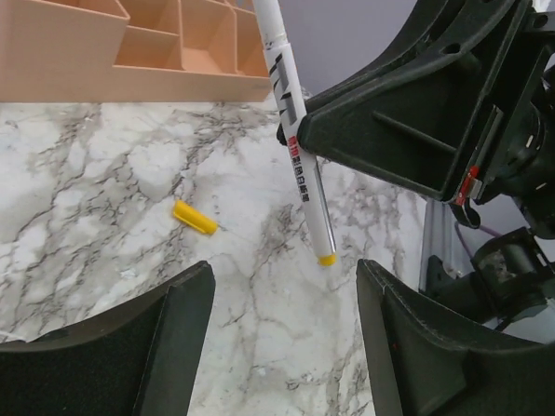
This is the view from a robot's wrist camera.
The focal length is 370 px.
<question>Moving sideways at a steady speed, the yellow cap at (184, 213) would exit the picture slowest by heading which way, left or right?
A: right
B: left</question>
<answer>A</answer>
<question>If a perception system reported the yellow cap at (184, 213)'s side relative to the gripper in the camera view with left and right swapped by a bug, which side would it report, left or right?
A: right
B: left</question>
<answer>A</answer>
